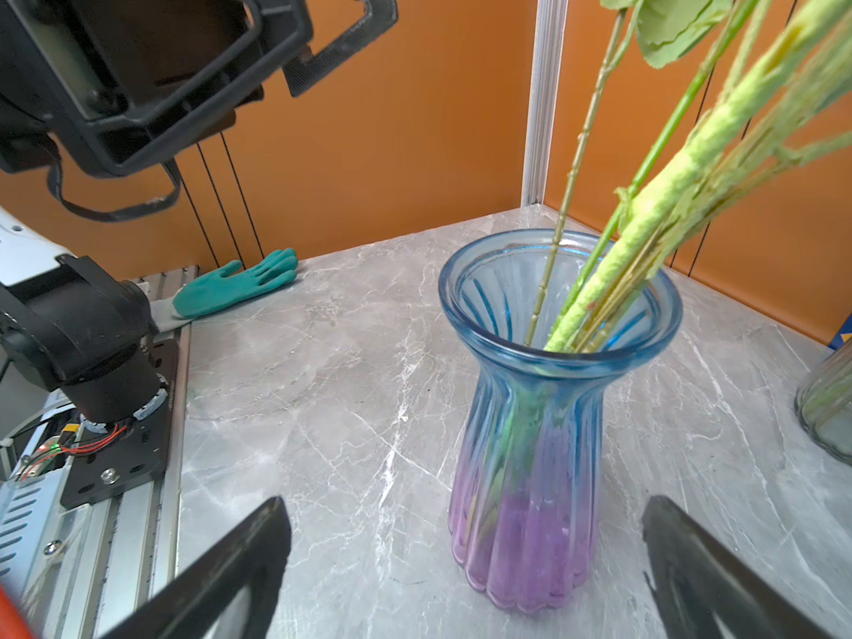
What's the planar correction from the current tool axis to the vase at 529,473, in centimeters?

Right: 3.0 centimeters; down: 5.9 centimeters

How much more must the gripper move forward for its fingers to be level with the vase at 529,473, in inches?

Around 2.5 inches

